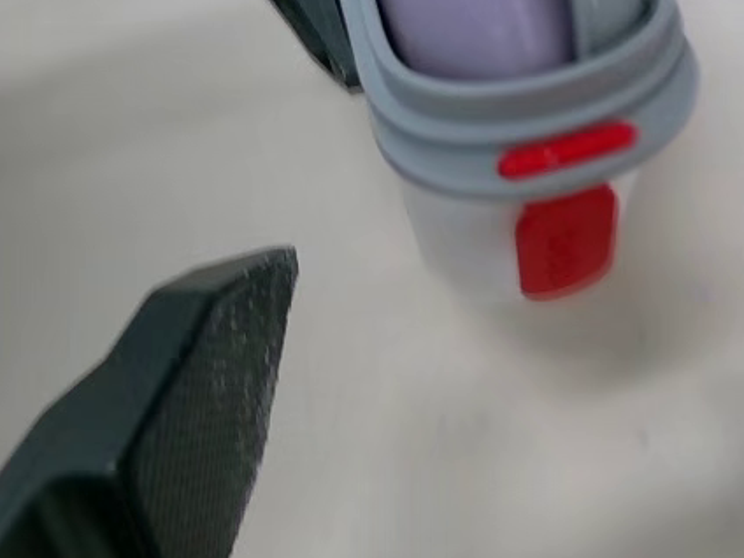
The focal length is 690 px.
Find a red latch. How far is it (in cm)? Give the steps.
Location: (565, 237)
Opposite edges: (518, 257), (614, 231)
Apparent size = √((614 - 518)² + (257 - 231)²) = 99 px
True size ≈ 1.8 cm
Depth = focal length · true size / apparent size = 690 · 1.8 / 99 = 12.5 cm
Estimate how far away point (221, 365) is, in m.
0.074
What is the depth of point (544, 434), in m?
0.143
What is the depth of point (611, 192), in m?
0.115
